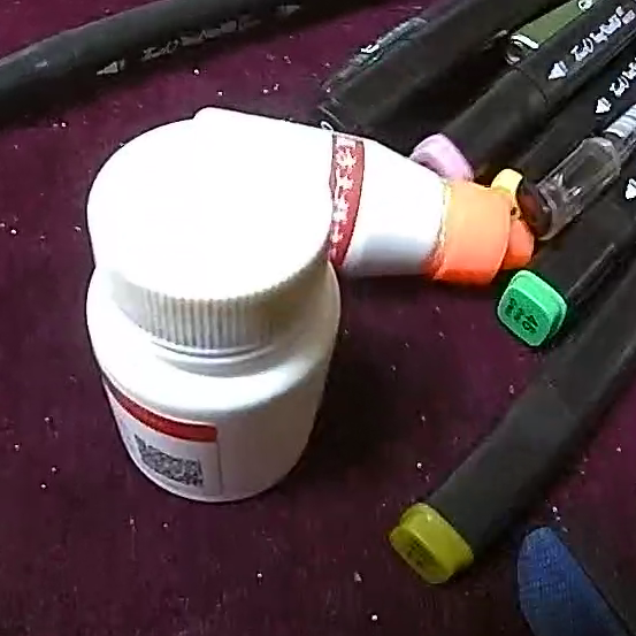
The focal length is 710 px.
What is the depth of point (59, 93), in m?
0.165
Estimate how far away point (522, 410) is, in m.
0.110
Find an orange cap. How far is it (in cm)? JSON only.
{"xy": [480, 221], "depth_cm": 12.5}
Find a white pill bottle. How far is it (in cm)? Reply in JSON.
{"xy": [211, 293], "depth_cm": 7.1}
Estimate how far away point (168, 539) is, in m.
0.111
